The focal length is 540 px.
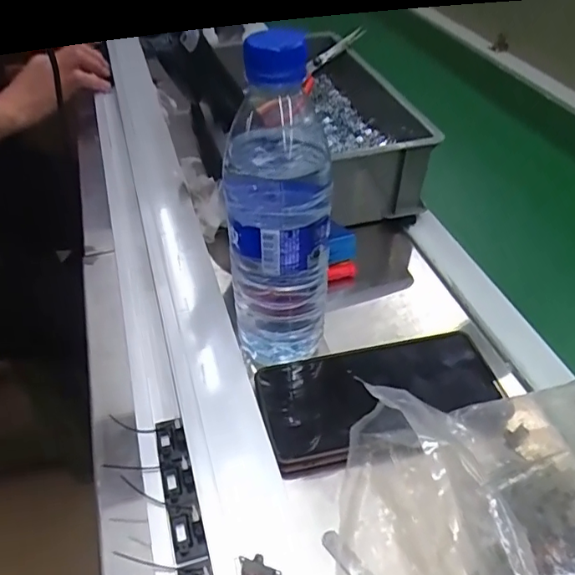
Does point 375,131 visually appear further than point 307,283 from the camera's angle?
Yes

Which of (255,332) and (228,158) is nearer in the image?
(228,158)

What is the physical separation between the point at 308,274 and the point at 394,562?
0.175m

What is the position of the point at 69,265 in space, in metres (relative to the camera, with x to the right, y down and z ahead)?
(-0.412, -0.042, 1.025)

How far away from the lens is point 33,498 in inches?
47.68

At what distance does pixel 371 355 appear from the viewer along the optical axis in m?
0.398

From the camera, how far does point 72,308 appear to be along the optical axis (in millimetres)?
1212

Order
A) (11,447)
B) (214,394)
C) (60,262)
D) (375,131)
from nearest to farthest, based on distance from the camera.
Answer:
(375,131), (214,394), (60,262), (11,447)

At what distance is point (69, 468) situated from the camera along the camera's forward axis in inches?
45.85

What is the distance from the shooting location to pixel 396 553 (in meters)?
0.304

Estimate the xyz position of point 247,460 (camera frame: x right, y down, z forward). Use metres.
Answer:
(-0.054, 0.235, 0.735)

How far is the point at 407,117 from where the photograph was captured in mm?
557

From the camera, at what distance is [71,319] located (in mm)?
1252

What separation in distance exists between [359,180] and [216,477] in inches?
17.84

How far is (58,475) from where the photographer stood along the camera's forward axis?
1.177 m

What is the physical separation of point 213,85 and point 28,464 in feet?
3.340

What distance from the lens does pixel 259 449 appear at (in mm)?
734

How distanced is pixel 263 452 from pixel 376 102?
0.468 m

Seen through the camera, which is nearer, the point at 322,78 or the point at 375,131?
the point at 375,131

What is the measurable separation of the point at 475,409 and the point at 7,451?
112.4 cm

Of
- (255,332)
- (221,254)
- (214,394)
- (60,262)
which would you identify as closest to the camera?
(255,332)

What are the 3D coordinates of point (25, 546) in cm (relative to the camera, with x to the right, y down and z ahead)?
(-60.3, 59.5, 124.8)

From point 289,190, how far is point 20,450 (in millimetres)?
1076
